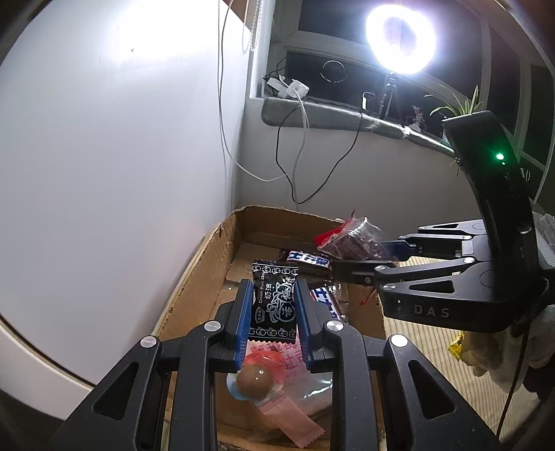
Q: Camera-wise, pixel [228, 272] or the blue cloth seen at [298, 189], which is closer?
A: Not in view
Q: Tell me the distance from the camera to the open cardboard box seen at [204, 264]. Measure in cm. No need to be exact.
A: 20cm
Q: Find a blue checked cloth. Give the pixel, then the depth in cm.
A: Not visible
